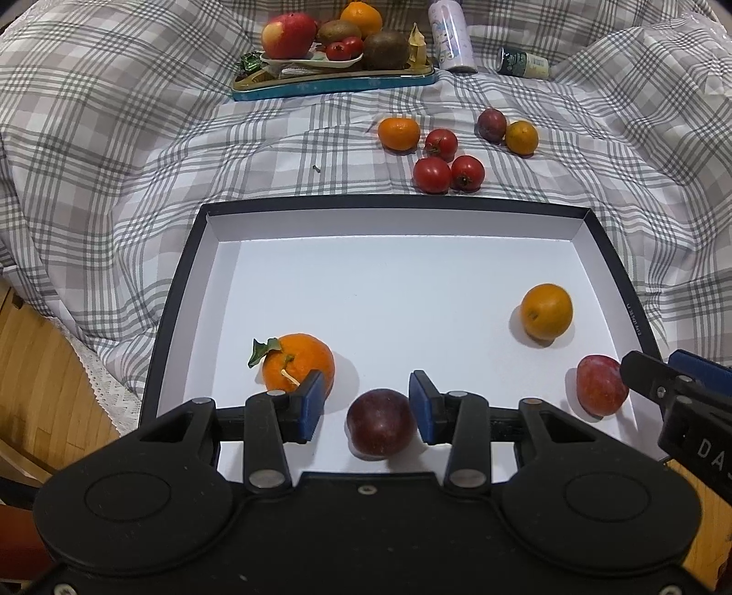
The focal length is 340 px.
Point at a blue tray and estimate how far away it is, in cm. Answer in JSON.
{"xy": [333, 82], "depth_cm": 39.8}
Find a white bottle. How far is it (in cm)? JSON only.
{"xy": [451, 34], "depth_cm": 42.3}
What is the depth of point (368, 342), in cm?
22.3
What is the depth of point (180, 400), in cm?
18.8
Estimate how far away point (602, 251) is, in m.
0.234
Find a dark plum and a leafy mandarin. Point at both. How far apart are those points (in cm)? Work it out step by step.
Dark plum: at (379, 423), depth ≈ 14.3 cm
Leafy mandarin: at (300, 363), depth ≈ 17.2 cm
Difference across the image ≈ 4.5 cm
Depth difference = 17.2 − 14.3 = 2.9 cm
Straight-line distance = √(difference across the image² + depth difference²) = √(4.5² + 2.9²) = 5.4 cm
